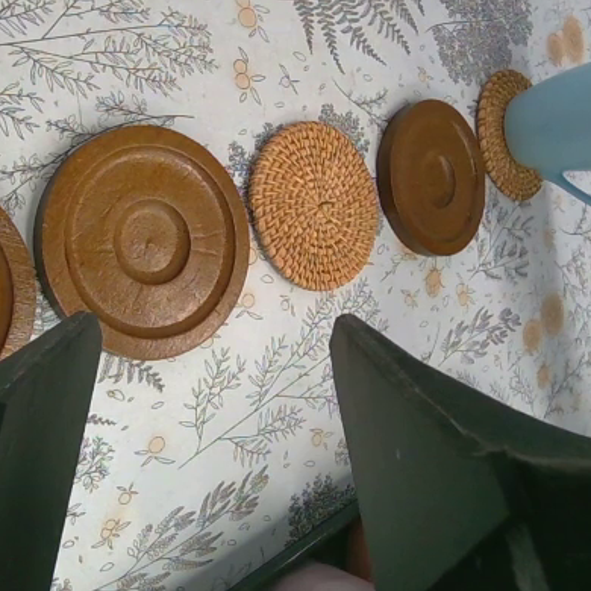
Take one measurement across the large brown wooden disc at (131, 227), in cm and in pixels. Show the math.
Physical size ≈ 10.7 cm
Edge pixels: (61, 168), (230, 312)
Apparent size = √((230 - 61)² + (312 - 168)²) = 222 px
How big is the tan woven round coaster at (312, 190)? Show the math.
Physical size ≈ 9.6 cm
Edge pixels: (279, 134), (350, 278)
Apparent size = √((350 - 279)² + (278 - 134)²) = 161 px
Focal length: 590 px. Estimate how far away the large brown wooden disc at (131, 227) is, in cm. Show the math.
Distance from the camera = focal length × physical size / apparent size = 590 × 10.7 / 222 = 28.4 cm
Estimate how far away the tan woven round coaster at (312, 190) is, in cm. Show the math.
Distance from the camera = focal length × physical size / apparent size = 590 × 9.6 / 161 = 35.2 cm
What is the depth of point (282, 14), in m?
0.341
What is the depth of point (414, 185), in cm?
39.3
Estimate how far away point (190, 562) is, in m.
0.292
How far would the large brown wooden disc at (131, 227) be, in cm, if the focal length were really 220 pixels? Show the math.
Distance from the camera = focal length × physical size / apparent size = 220 × 10.7 / 222 = 10.6 cm
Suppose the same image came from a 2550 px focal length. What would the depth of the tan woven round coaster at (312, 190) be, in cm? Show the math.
Distance from the camera = focal length × physical size / apparent size = 2550 × 9.6 / 161 = 152.0 cm
